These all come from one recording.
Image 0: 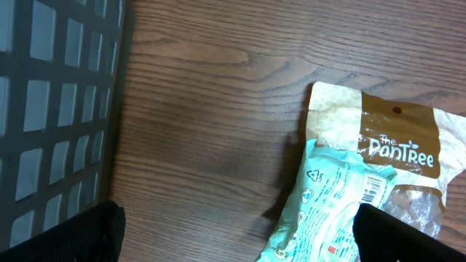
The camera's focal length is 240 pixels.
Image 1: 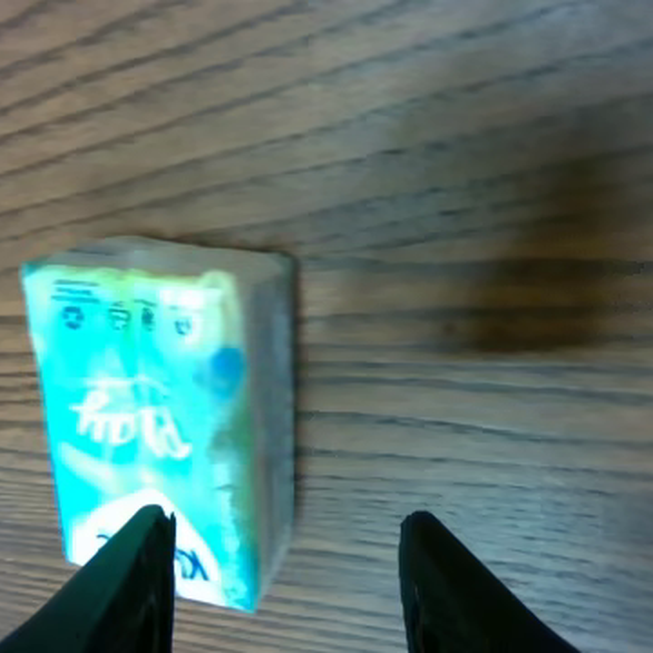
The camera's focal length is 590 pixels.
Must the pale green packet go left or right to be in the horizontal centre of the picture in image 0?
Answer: Left.
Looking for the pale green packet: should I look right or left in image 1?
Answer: Left.
